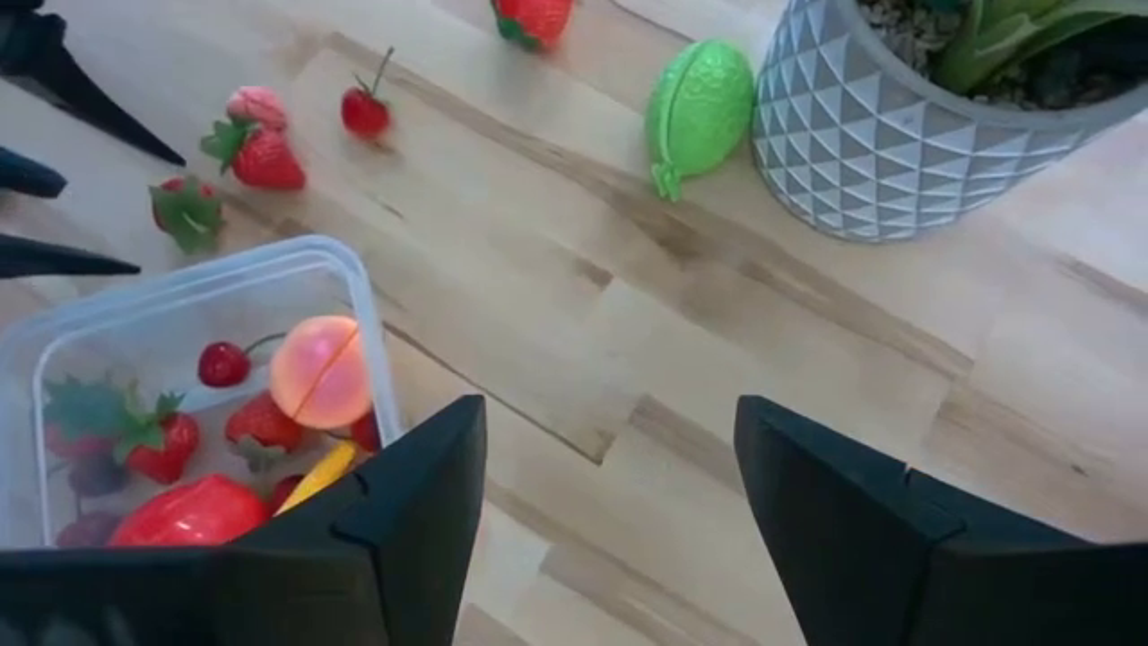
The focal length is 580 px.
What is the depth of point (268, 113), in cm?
32.5
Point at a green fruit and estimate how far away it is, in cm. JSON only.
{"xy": [700, 108], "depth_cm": 28.7}
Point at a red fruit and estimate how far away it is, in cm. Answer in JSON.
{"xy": [208, 510], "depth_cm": 24.9}
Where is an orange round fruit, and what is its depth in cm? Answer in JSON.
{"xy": [320, 375], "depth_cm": 25.8}
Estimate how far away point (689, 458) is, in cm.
28.9
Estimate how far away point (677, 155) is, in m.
0.294
